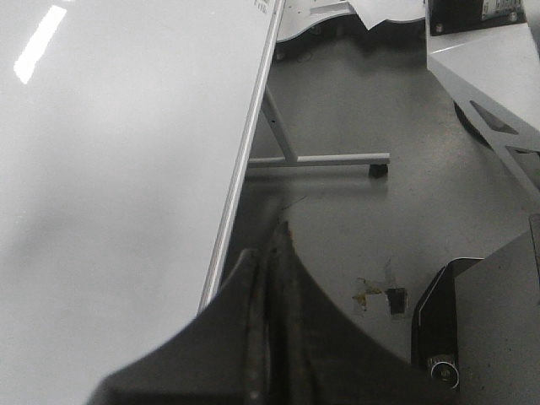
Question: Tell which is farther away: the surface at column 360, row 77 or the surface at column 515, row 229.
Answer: the surface at column 360, row 77

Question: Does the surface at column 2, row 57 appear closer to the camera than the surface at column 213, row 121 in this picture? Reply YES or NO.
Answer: YES

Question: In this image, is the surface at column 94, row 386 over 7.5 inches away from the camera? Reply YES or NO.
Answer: YES

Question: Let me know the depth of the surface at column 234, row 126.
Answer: around 21.5 inches

